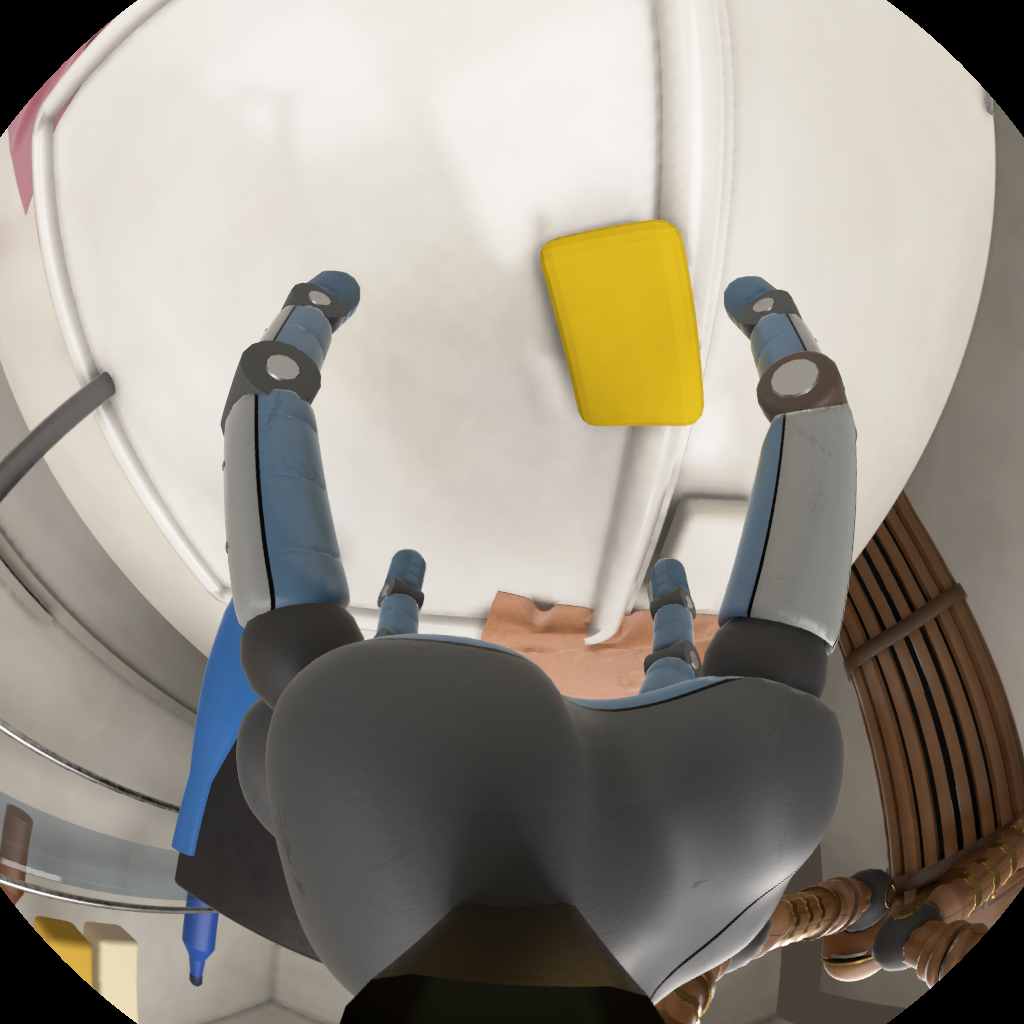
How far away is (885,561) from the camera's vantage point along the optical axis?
2.001 feet

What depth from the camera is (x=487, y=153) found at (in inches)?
5.73

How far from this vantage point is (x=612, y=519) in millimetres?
326

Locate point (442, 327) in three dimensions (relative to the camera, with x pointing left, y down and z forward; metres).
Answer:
(0.044, -0.118, 0.223)

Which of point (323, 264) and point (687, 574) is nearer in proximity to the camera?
point (323, 264)

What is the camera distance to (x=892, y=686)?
0.459 meters

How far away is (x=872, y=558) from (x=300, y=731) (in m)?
1.080

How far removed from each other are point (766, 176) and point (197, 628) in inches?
45.81

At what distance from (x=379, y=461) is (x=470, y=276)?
0.540 feet

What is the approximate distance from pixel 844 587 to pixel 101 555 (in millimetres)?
1452

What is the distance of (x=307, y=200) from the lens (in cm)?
15.9

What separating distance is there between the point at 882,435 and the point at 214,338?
0.603m

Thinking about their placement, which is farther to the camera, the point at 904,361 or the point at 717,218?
the point at 904,361

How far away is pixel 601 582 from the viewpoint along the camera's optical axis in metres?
0.382

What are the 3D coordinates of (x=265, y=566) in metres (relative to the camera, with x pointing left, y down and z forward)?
(0.040, 0.009, 0.052)

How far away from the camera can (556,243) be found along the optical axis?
0.549 ft

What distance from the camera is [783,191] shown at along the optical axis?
137 millimetres

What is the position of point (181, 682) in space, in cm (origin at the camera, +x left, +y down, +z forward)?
(124.3, 64.1, 95.4)

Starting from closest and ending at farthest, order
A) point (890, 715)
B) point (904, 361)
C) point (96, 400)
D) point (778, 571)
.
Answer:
point (778, 571)
point (904, 361)
point (96, 400)
point (890, 715)

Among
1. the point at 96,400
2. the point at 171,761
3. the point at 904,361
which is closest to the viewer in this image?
the point at 904,361

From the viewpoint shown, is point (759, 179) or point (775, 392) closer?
point (775, 392)

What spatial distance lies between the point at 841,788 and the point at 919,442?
2.439m

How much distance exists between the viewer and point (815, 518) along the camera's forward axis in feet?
0.163
